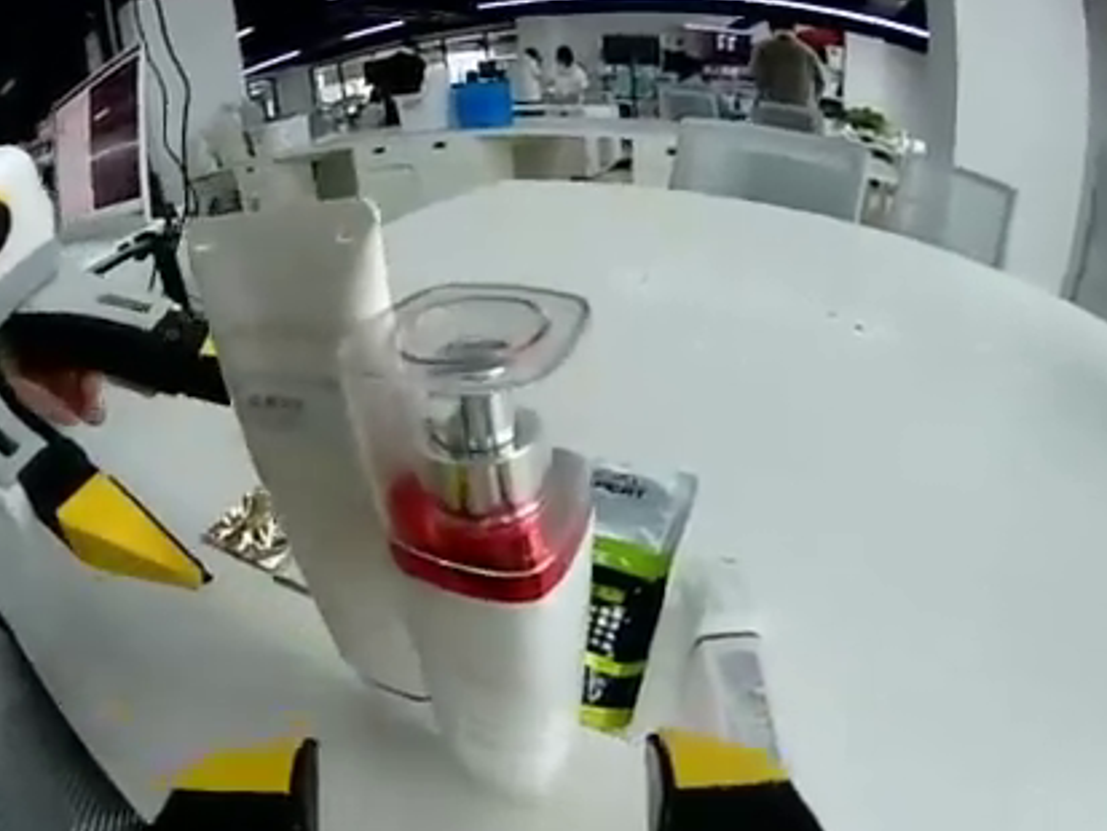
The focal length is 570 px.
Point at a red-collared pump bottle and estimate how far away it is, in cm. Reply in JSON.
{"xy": [483, 502], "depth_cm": 10.2}
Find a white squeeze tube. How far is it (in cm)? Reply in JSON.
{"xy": [288, 277], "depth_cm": 10.1}
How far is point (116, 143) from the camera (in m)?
0.493
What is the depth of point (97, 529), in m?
0.133
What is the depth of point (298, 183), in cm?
328.1
